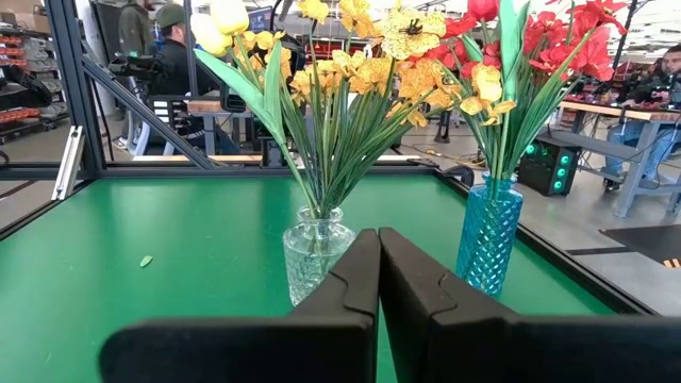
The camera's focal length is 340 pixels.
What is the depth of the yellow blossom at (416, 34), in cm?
19.7
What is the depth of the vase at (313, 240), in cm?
32.8
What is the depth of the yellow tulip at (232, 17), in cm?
33.0
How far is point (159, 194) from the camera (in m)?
0.628
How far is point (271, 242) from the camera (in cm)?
48.0
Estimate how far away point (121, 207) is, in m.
0.560
